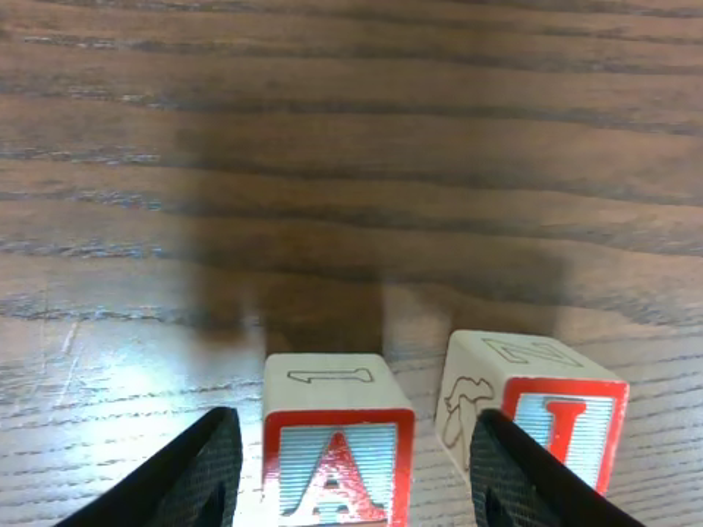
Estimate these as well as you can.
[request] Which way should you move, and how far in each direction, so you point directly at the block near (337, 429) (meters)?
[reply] left: 0.002, then up: 0.005
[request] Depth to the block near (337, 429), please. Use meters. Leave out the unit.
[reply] 0.090
